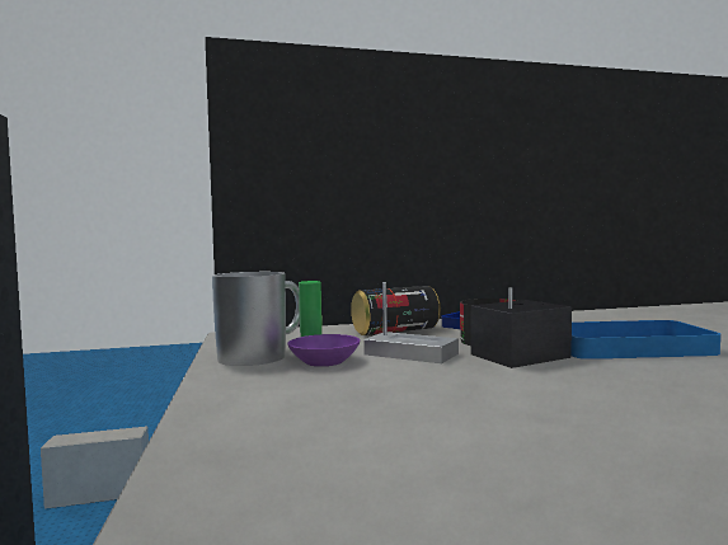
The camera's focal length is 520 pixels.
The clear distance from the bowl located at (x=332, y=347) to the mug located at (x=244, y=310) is 13 millimetres.
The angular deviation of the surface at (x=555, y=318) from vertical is 0°.
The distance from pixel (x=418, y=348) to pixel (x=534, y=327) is 133 millimetres.
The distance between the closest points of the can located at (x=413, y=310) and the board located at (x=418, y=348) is 54 millimetres.
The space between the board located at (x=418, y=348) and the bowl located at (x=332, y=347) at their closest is 13 millimetres.
